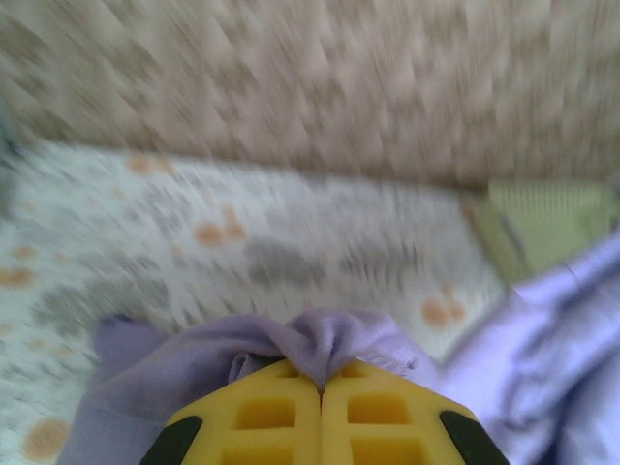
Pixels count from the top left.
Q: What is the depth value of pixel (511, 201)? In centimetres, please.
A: 71.7 centimetres.
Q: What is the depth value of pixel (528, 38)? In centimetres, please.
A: 54.7 centimetres.
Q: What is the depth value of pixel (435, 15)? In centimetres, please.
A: 51.2 centimetres.
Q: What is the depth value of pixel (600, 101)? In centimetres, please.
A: 64.4 centimetres.
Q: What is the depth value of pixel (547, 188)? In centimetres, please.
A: 71.4 centimetres.
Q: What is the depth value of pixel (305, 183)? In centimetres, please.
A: 68.8 centimetres.
